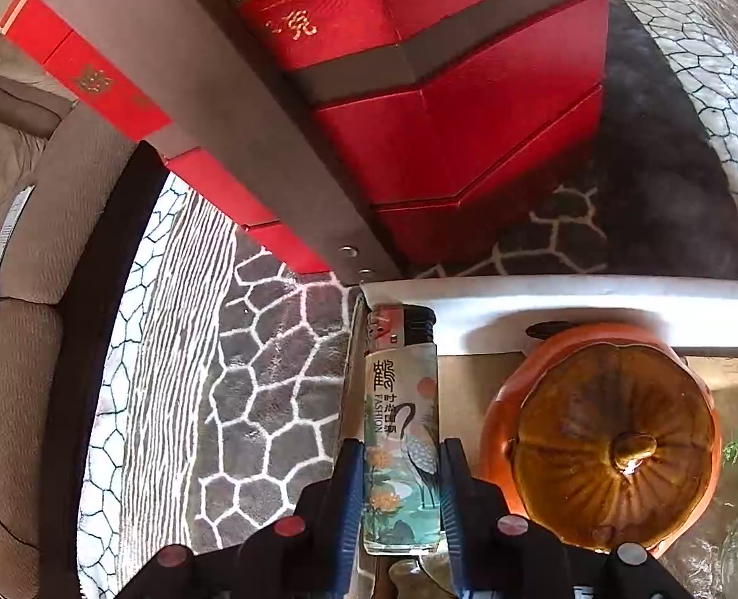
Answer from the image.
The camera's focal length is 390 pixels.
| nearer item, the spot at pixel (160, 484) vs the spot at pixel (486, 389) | spot at pixel (486, 389) |
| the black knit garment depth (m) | Not in the image. |
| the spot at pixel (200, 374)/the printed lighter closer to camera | printed lighter |
